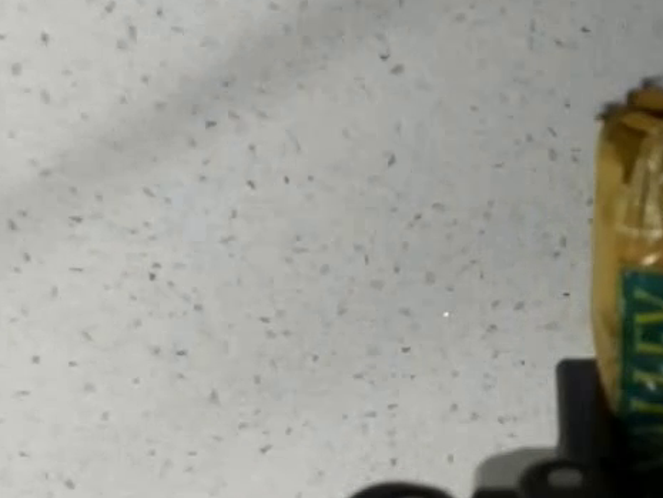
Is the point at (335, 314) out past 0.4 metres from the camera?
=> no
distance from camera to the point at (429, 414)? (in metres) Reply in plain English.
=> The camera is 0.300 metres from the point at (429, 414).
Can you tell how far the point at (628, 161) is from the camera? (in metres) Reply in plain English.
=> 0.129 metres or so.
i need the depth for the point at (3, 465)
(in metres) Reply in plain English.
=> Its depth is about 0.322 metres.
Need depth of the point at (33, 340) from the camera. (in metres) Reply in plain English.
=> Around 0.305 metres.
How long would a straight line from the point at (33, 340) to the point at (225, 36) be? (in metres) Reply in plain English.
=> 0.102 metres
